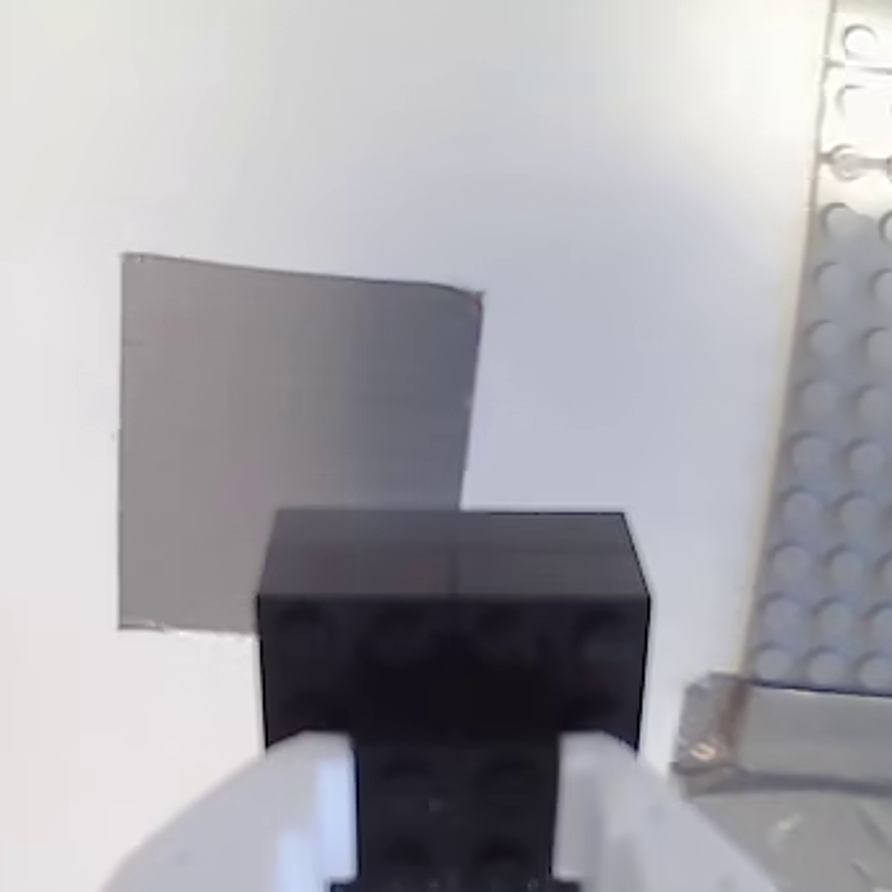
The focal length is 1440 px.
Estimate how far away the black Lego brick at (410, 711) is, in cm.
12.3
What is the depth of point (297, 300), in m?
0.194
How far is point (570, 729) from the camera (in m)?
0.121
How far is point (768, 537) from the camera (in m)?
0.197
